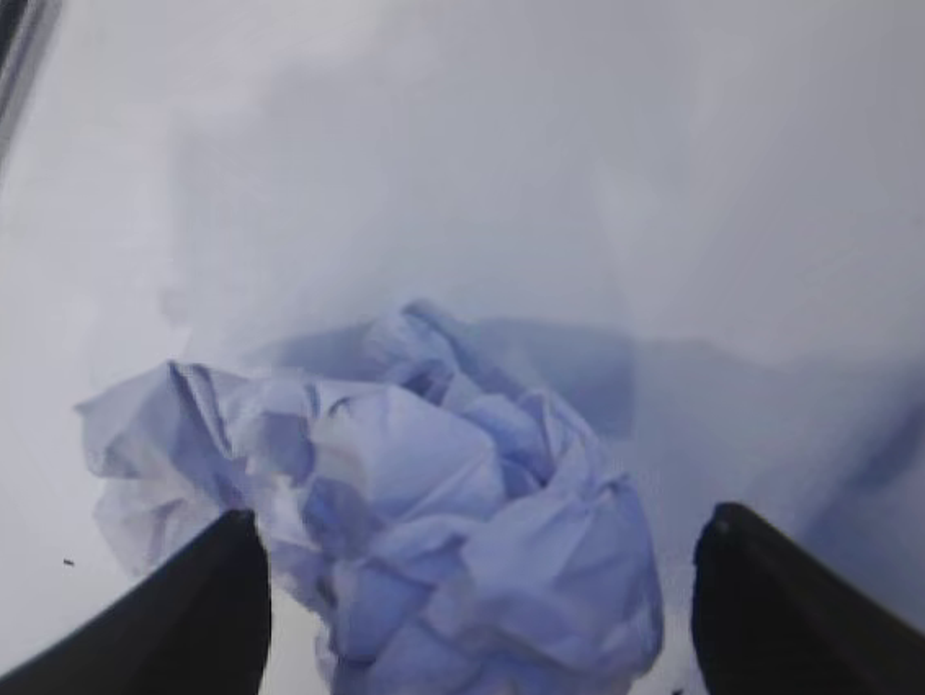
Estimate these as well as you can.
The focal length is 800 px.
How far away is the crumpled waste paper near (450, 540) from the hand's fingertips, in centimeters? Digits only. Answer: 2.5
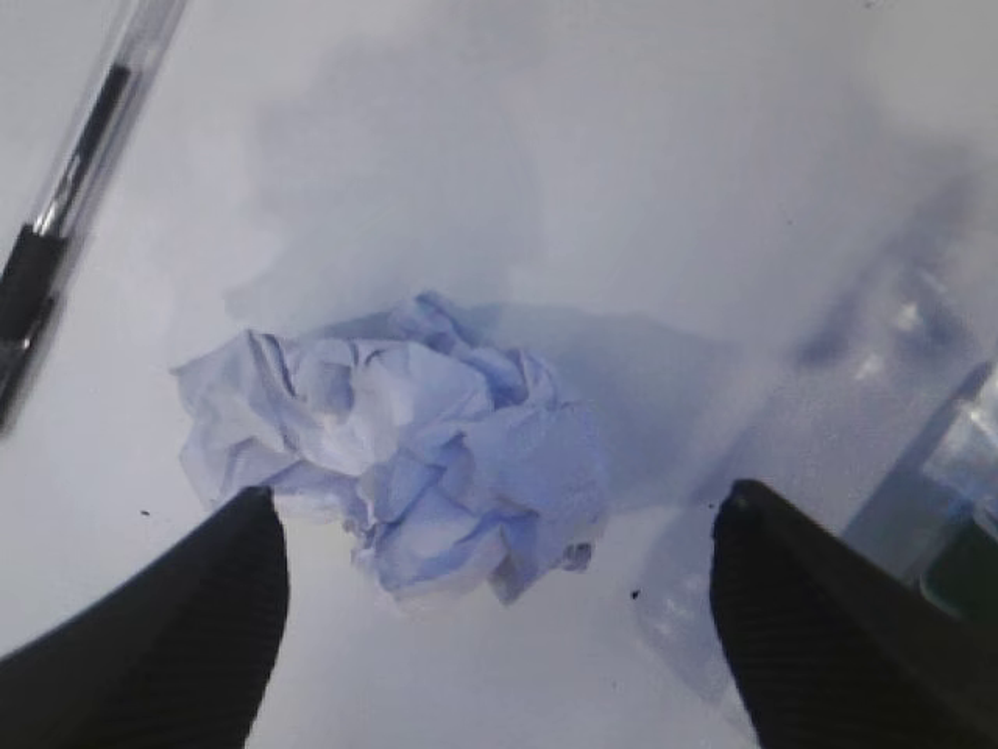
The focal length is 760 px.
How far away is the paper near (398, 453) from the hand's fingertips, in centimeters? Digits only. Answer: 2.3
